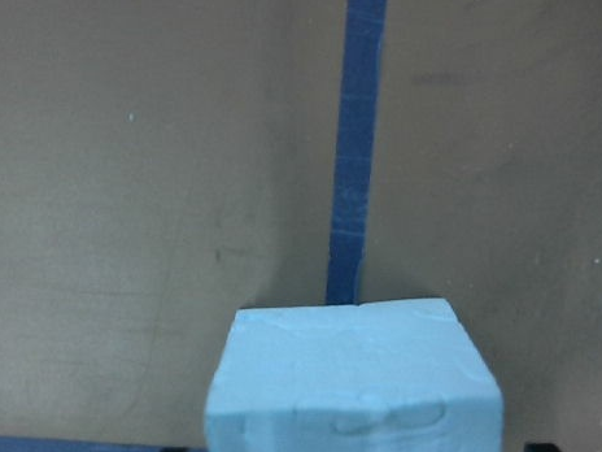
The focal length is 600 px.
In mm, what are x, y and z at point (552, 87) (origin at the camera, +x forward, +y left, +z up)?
(160, -66, 37)

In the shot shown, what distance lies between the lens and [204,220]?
0.170 meters

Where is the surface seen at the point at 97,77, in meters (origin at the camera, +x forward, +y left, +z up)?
(0.162, 0.054, 0.039)

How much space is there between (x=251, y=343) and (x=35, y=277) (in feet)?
0.235

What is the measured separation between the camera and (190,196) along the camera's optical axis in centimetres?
16.9

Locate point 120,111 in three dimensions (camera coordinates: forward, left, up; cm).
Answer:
(16.4, 4.9, 3.1)

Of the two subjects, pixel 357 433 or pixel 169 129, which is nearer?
pixel 357 433

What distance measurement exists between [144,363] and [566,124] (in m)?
0.137

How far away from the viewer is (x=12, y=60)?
162 millimetres

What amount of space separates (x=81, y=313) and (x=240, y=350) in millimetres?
60

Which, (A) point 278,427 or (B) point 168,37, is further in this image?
(B) point 168,37

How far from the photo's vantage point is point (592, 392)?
179mm

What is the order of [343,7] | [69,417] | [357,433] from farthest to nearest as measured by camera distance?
[69,417] > [343,7] > [357,433]

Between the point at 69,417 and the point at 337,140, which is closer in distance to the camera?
the point at 337,140

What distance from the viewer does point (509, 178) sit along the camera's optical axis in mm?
165

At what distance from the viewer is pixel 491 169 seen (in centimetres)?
16.5

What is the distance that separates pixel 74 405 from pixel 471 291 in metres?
0.124

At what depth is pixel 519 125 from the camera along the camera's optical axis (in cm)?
16.2

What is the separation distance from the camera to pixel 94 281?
17.5cm

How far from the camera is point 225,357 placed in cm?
14.2

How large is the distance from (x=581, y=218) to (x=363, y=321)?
6.9cm

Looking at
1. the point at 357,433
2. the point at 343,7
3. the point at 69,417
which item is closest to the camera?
the point at 357,433
